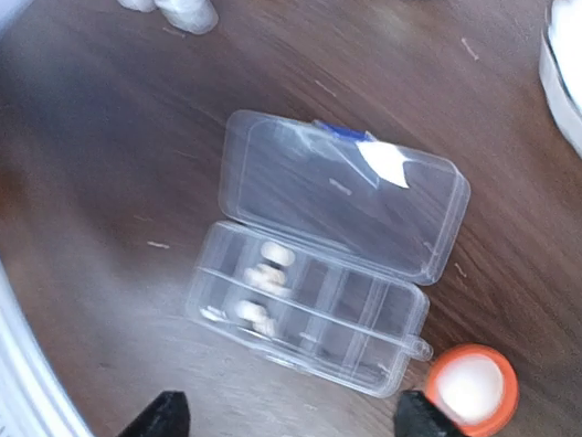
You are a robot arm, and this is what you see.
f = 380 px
Tell me how far into the scene pixel column 271, row 7 sits, measured from the camera. Measure in mm.
Answer:
280
What distance separates pixel column 565, row 198 from the camera? Measure in mm.
Answer:
196
What is the depth value of pixel column 193, row 121? Measure in mm.
Answer:
269
Tell me if pixel column 147, row 237 is nearer to the camera than 100 mm. Reply YES or NO.
Answer:
NO
How far does the camera sit from pixel column 249, row 3? Measure in mm.
Answer:
287
Need depth of pixel column 246, row 258 from the camera. Measure in mm.
Answer:
228
